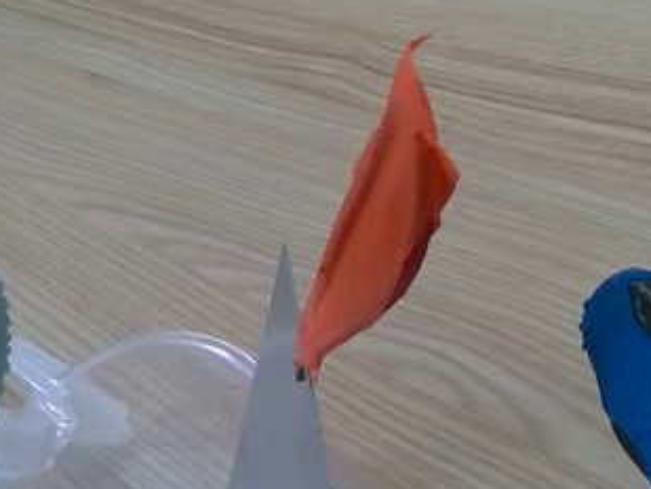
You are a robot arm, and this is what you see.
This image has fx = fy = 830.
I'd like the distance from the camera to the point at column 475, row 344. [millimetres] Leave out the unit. 258
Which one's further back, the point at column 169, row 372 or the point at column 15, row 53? point at column 15, row 53
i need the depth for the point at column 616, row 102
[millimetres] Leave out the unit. 276
